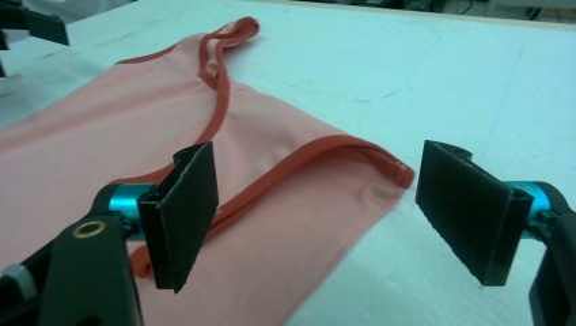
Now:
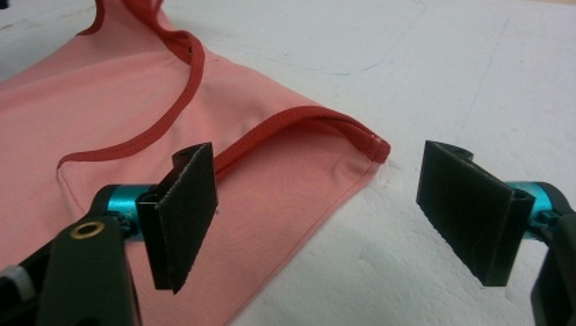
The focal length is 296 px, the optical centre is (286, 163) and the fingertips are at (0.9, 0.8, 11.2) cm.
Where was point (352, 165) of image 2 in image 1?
[378, 190]
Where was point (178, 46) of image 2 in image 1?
[206, 73]
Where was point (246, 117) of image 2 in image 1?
[276, 146]
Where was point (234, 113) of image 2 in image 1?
[263, 142]
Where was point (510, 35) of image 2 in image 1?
[525, 63]
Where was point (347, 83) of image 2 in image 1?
[368, 110]
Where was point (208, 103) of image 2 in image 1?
[237, 132]
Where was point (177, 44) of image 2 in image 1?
[204, 71]
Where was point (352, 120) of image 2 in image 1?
[377, 147]
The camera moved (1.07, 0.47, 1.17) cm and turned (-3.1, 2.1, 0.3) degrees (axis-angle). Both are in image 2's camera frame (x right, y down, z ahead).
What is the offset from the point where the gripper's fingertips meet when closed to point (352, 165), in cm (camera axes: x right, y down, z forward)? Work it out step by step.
Match in image 1: (378, 190)
Lens distortion: small
With the camera's turn undone = (378, 190) rotated by (3.1, -2.1, -0.3) degrees = (366, 173)
Shift in x = 366 − 352 = 14 px
Pixels from centre = 366 − 286 = 80 px
Depth = (focal length × move right − pixels from centre × move ahead) / shift = (296 × 1.07 − 80 × 1.17) / 14 = (316.72 − 93.6) / 14 = 223.12 / 14 = 15.9 cm
Right of the camera = (x − centre x) × depth / focal length = (352 − 286) × 15.9 / 296 = 3.5 cm
Down from the camera = (y − centre y) × depth / focal length = (165 − 163) × 15.9 / 296 = 0.1 cm
From the fingertips = (right, down, depth) − fingertips = (3.5, 0.1, 15.9) − (0.9, 0.8, 11.2) = (2.6, -0.7, 4.7) cm
Between the fingers? no
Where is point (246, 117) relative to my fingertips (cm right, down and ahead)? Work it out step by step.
Match in image 1: (276, 146)
Lens distortion: small
With the camera's turn undone = (276, 146) rotated by (3.1, -2.1, -0.3) degrees = (265, 130)
Shift in x = 265 − 246 = 19 px
Pixels from centre = 265 − 286 = -21 px
Depth = (focal length × move right − pixels from centre × move ahead) / shift = (296 × 1.07 − (-21) × 1.17) / 19 = (316.72 − (-24.57)) / 19 = 341.29 / 19 = 18.0 cm
Right of the camera = (x − centre x) × depth / focal length = (246 − 286) × 18.0 / 296 = -2.4 cm
Down from the camera = (y − centre y) × depth / focal length = (117 − 163) × 18.0 / 296 = -2.8 cm
From the fingertips = (right, down, depth) − fingertips = (-2.4, -2.8, 18.0) − (0.9, 0.8, 11.2) = (-3.3, -3.6, 6.8) cm
Between the fingers? no
